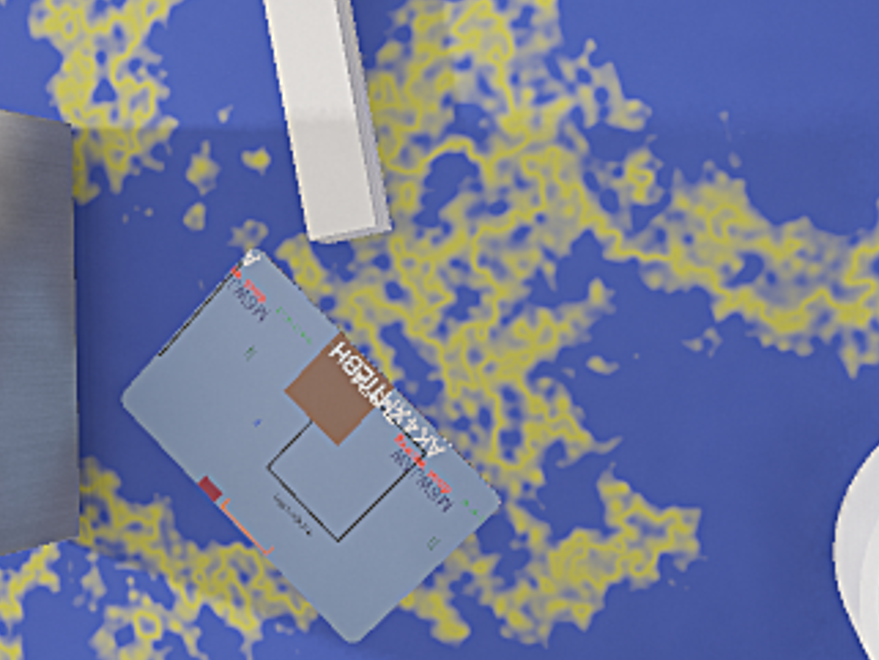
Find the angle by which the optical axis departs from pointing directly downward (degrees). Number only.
13

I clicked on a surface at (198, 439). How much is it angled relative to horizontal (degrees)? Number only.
0

